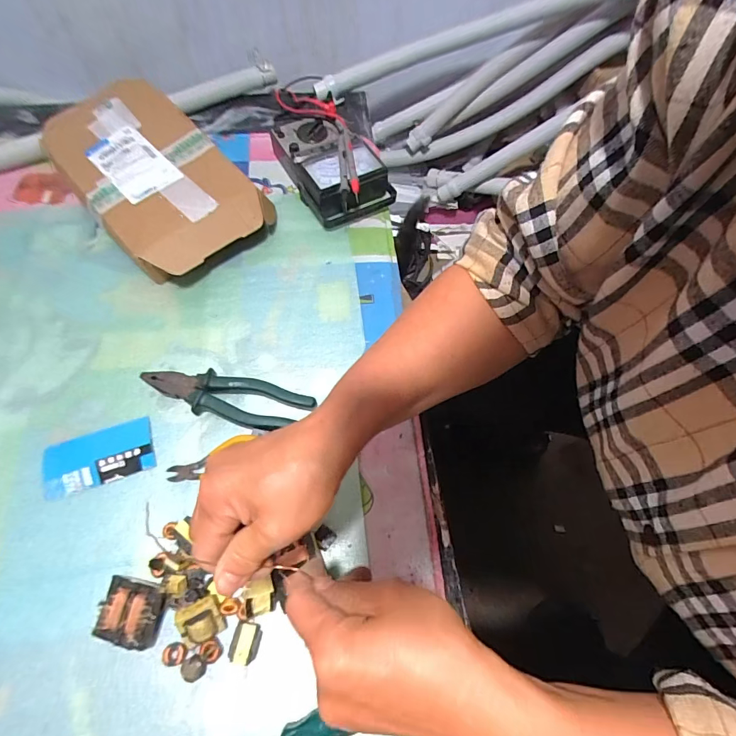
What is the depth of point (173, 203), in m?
0.53
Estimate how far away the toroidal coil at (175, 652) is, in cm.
37.6
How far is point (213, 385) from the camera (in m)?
0.46
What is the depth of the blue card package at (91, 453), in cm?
44.0
